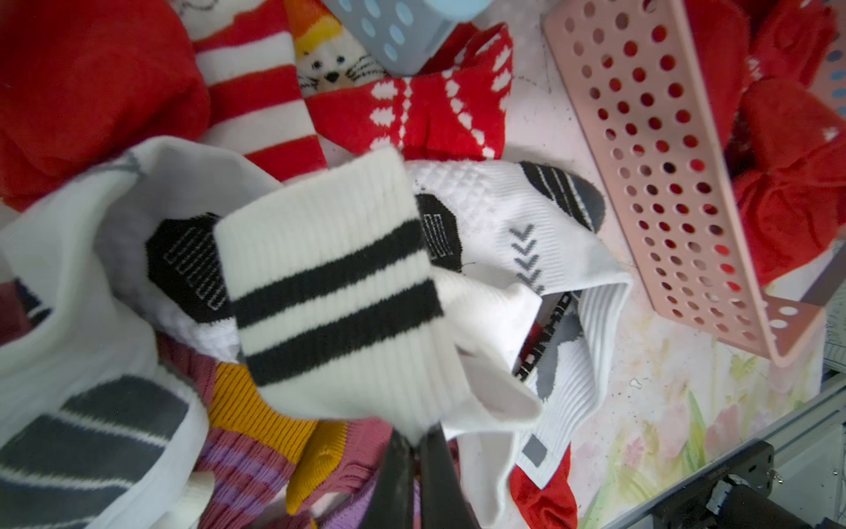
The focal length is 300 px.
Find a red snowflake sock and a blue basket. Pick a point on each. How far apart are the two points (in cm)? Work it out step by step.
Red snowflake sock: at (436, 114), depth ≈ 17.2 cm
Blue basket: at (403, 30), depth ≈ 13.0 cm
Gap across the image ≈ 2.3 cm
Depth gap = 17.2 - 13.0 = 4.2 cm
Straight-line distance = sqrt(gap across the image^2 + depth gap^2) = sqrt(2.3^2 + 4.2^2) = 4.8 cm
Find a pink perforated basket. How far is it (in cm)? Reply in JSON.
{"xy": [621, 45], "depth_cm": 17.2}
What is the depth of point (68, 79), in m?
0.107
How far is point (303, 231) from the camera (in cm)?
9.0
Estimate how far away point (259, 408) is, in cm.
17.1
